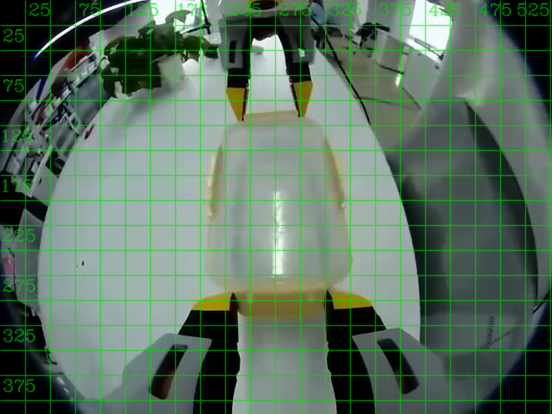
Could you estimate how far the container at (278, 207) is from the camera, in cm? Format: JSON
{"estimate_cm": 20.8}
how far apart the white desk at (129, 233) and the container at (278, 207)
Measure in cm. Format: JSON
{"estimate_cm": 24.8}
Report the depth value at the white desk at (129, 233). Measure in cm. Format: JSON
{"estimate_cm": 22.1}
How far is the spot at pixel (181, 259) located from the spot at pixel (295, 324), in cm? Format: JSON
{"estimate_cm": 16.2}
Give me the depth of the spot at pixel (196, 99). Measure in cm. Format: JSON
{"estimate_cm": 36.7}
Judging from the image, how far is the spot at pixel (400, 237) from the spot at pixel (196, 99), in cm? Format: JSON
{"estimate_cm": 51.5}
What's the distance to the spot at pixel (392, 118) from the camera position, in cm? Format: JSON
{"estimate_cm": 150.0}
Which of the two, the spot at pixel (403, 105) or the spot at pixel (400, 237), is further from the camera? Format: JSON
{"estimate": "spot at pixel (403, 105)"}
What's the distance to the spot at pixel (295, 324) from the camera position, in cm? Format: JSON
{"estimate_cm": 17.3}
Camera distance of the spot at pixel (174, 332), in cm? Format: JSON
{"estimate_cm": 16.4}
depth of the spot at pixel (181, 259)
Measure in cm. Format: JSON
{"estimate_cm": 20.7}
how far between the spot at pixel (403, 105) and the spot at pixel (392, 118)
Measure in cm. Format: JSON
{"estimate_cm": 49.3}
